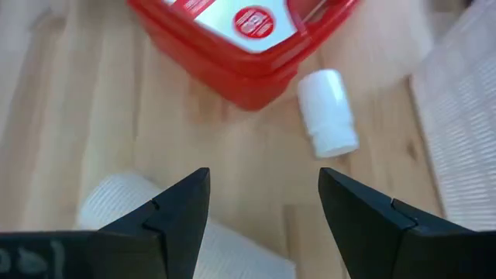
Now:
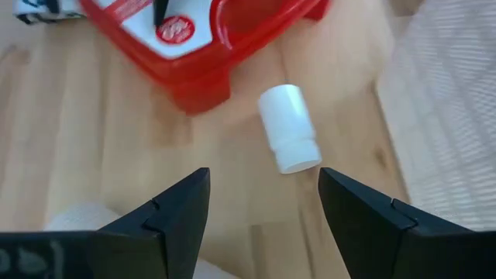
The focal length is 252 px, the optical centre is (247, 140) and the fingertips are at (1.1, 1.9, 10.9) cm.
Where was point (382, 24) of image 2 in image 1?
[420, 21]
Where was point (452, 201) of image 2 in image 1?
[491, 193]
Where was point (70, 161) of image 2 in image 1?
[105, 130]
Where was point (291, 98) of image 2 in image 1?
[331, 83]
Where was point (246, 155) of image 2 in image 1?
[281, 137]
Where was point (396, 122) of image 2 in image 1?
[430, 117]
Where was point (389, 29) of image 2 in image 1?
[427, 26]
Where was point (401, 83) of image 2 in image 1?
[441, 78]
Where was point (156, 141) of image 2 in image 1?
[192, 118]
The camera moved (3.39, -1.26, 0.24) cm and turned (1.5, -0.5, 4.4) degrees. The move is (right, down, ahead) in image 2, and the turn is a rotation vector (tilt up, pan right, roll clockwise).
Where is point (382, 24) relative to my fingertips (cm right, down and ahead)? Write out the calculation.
Same point in image 1: (420, 21)
Lens distortion: small
Corrected for the turn = (420, 21) rotated by (-1.5, 0.5, -4.4) degrees = (412, 15)
Parallax in x = 412 - 382 = 30 px
Pixels from centre = 412 - 247 = 165 px
Depth = (focal length · move right - pixels from centre · move ahead) / parallax = (252 · 3.39 - 165 · 0.24) / 30 = (854.28 - 39.6) / 30 = 814.68 / 30 = 27.2 cm
Right of the camera ≈ 14.8 cm
Down from the camera ≈ -12.7 cm
Offset = (right, down, depth) - fingertips = (14.8, -12.7, 27.2) - (1.1, 1.9, 10.9) = (13.7, -14.6, 16.3) cm
Between the fingers? no
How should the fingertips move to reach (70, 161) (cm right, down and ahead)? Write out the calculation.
Same point in image 1: (105, 130)
Lens distortion: small
Corrected for the turn = (105, 130) rotated by (-1.5, 0.5, -4.4) degrees = (108, 147)
Parallax in x = 108 - 70 = 38 px
Pixels from centre = 108 - 247 = -139 px
Depth = (focal length · move right - pixels from centre · move ahead) / parallax = (252 · 3.39 - (-139) · 0.24) / 38 = (854.28 - (-33.36)) / 38 = 887.64 / 38 = 23.4 cm
Right of the camera ≈ -16.7 cm
Down from the camera ≈ 2.0 cm
Offset = (right, down, depth) - fingertips = (-16.7, 2.0, 23.4) - (1.1, 1.9, 10.9) = (-17.8, 0.1, 12.5) cm
Between the fingers? no
